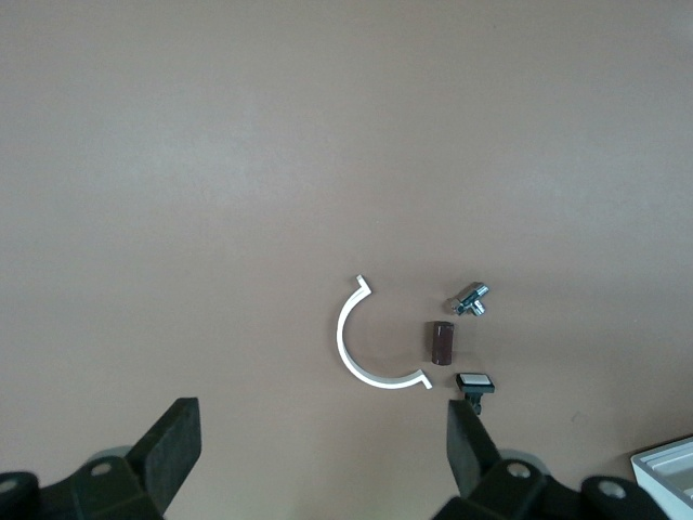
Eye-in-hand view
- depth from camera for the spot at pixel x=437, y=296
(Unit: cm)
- That's 63.4 centimetres.
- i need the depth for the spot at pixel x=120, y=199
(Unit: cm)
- 61.0 centimetres from the camera.
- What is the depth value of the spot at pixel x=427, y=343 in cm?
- Approximately 64.3 centimetres.
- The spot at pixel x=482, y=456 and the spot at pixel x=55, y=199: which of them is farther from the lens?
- The farther one is the spot at pixel x=55, y=199.
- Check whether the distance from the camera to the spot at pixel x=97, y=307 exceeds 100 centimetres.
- No
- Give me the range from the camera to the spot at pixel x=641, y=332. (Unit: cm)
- It's about 64.7 centimetres away.
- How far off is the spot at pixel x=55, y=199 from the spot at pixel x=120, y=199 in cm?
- 9.5 centimetres
